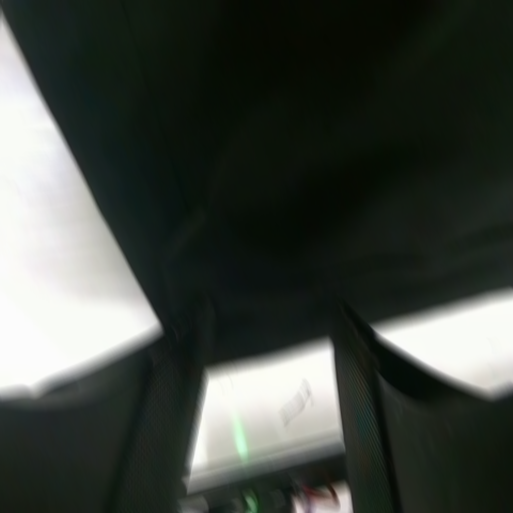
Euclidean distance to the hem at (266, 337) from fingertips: 0.034 meters
